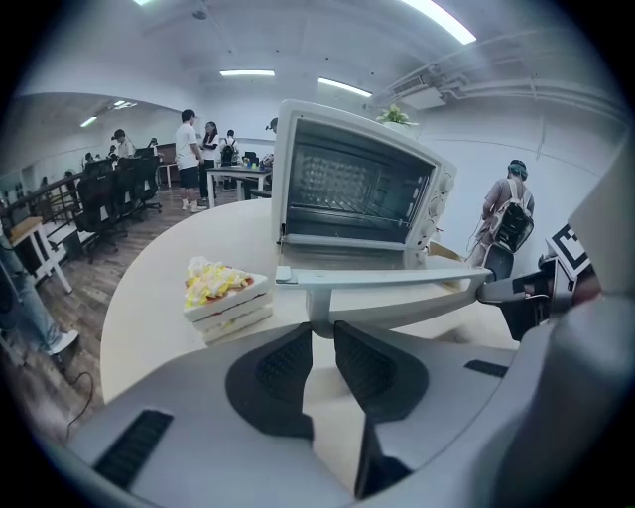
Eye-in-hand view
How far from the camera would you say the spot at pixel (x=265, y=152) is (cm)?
354.7
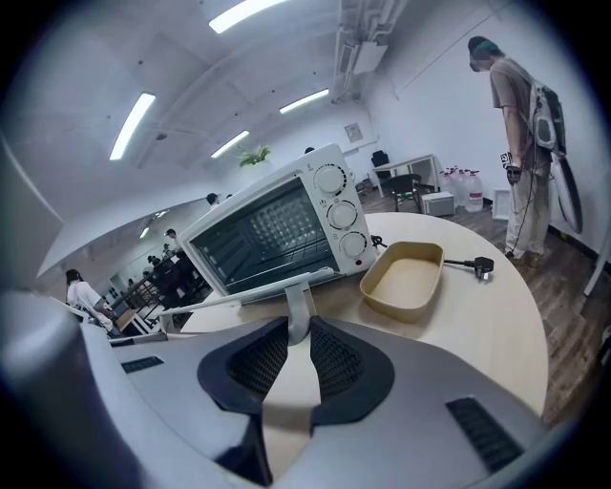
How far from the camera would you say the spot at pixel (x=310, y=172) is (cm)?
21.9
